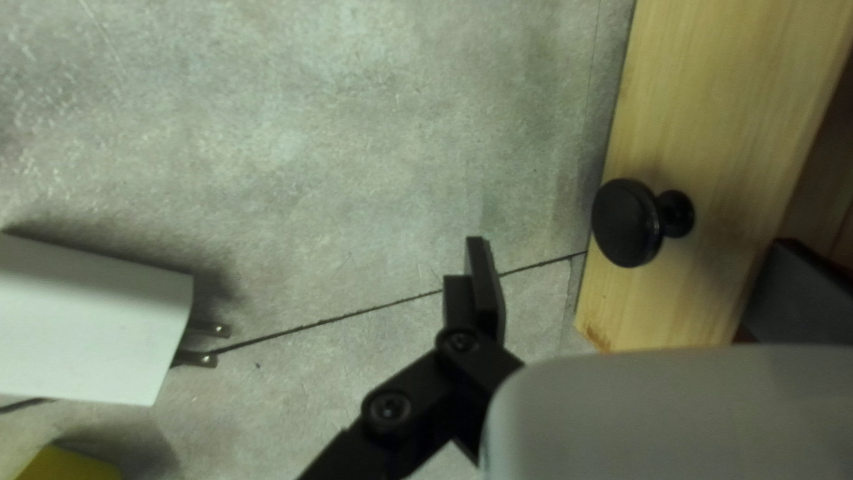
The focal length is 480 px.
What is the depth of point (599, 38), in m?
0.178
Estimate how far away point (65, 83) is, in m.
0.123
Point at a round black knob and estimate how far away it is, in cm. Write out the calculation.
Position in the image: (626, 222)
Edge pixels: (591, 214), (682, 237)
Size in pixels = √((682 - 591)² + (237 - 214)²) = 94 px
Real size ≈ 3.3 cm
Depth = focal length × real size / size in pixels = 480 × 3.3 / 94 = 16.9 cm
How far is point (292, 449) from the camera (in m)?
0.211
